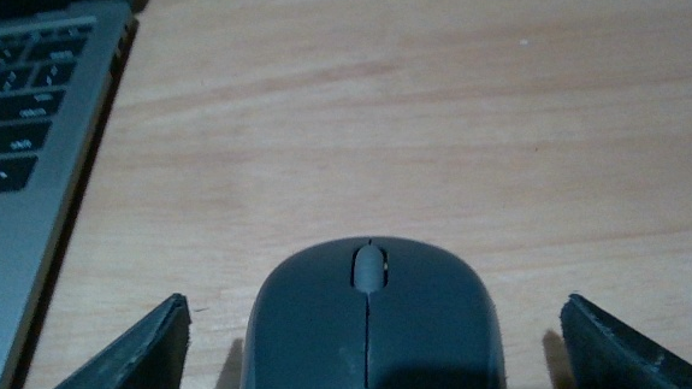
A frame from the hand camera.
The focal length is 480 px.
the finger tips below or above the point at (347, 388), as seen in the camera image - Above
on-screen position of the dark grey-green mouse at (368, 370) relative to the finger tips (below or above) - Below
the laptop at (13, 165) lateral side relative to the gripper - Left
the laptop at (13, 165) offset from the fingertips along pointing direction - 7.3 cm
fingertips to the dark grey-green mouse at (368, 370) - 1.6 cm
